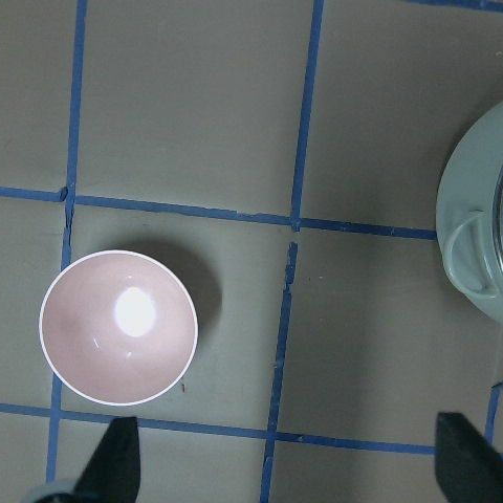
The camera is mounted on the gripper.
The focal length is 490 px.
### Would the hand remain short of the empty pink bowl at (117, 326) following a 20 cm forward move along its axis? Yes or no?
Yes

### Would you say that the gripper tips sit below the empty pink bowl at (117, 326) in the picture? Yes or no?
Yes

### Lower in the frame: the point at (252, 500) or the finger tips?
The point at (252, 500)

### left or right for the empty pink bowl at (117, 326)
left

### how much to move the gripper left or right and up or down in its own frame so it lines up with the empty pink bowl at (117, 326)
Left by 15.2 cm, down by 6.1 cm

